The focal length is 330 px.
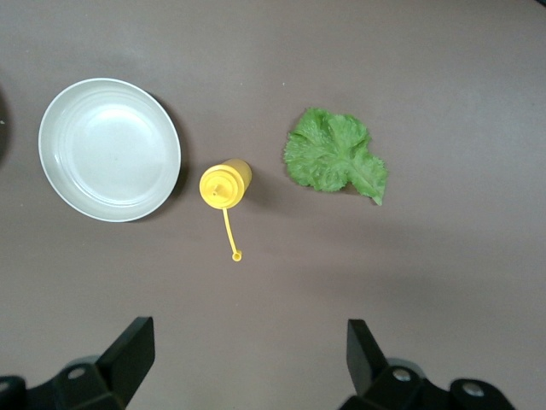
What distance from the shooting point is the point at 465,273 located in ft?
1.69

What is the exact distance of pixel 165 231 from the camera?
50.6 cm

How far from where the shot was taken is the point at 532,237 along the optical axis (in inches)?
19.76

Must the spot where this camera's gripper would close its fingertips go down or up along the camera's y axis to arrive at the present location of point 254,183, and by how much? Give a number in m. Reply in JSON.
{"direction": "up", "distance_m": 0.094}

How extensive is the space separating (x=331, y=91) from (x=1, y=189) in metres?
0.51

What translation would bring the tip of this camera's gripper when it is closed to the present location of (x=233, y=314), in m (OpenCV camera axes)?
(-0.057, 0.116, 0.371)

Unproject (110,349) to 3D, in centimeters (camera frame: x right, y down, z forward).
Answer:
(-6.1, 5.3, 12.1)

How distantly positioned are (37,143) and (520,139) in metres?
0.70

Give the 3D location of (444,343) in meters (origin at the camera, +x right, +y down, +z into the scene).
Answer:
(0.279, 0.227, 0.541)

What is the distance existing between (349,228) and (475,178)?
0.20 meters

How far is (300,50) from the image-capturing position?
1.480ft

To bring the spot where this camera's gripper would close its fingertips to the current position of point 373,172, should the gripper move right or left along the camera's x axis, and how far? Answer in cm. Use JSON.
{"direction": "right", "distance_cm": 15.2}

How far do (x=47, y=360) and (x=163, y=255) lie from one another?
283 mm

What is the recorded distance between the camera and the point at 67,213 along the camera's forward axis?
50.2 cm

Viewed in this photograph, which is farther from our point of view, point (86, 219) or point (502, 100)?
point (86, 219)

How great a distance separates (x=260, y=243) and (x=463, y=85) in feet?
1.21

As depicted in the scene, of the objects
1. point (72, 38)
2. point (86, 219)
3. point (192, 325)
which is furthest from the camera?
point (192, 325)

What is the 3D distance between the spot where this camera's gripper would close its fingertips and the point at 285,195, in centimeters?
33.9

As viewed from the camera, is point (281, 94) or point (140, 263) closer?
point (281, 94)

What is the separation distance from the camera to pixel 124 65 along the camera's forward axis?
45.7cm

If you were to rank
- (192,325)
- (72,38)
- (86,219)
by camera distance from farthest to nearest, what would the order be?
(192,325) > (86,219) > (72,38)

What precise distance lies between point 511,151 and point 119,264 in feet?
2.02

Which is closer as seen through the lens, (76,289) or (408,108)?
(408,108)

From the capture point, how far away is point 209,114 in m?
0.47

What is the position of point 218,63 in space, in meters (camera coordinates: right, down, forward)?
(-0.078, -0.198, 0.455)

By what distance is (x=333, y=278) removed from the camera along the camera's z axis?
51.9 cm

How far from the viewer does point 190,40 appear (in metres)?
0.45
